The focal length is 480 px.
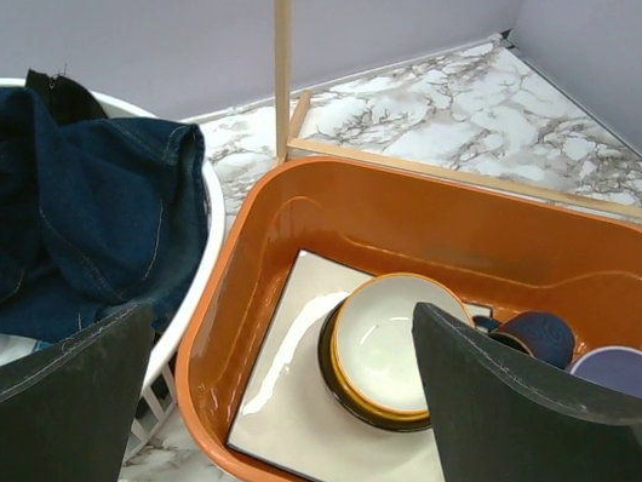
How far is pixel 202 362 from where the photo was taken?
0.346 meters

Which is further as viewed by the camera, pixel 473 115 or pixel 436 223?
pixel 473 115

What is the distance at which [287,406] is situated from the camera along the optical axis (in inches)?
16.38

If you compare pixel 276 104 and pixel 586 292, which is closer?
pixel 586 292

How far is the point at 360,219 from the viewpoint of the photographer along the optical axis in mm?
481

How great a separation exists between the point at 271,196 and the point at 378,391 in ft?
0.620

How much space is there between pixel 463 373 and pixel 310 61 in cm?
70.8

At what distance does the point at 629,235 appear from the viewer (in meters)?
0.413

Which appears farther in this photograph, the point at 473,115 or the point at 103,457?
the point at 473,115

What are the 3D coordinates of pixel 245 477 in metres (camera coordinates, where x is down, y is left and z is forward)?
(0.140, 0.045, 0.272)

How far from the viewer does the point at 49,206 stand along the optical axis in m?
0.343

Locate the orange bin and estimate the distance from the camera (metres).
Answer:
(391, 188), 0.441 metres

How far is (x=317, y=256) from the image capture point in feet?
1.661

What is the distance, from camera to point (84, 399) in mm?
101

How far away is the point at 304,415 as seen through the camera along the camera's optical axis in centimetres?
41.4

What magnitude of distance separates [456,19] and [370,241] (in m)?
0.530

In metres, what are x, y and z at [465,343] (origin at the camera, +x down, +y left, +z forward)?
(0.023, -0.032, 0.107)

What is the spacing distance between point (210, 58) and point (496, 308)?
49.2cm

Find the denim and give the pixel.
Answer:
(41, 213)
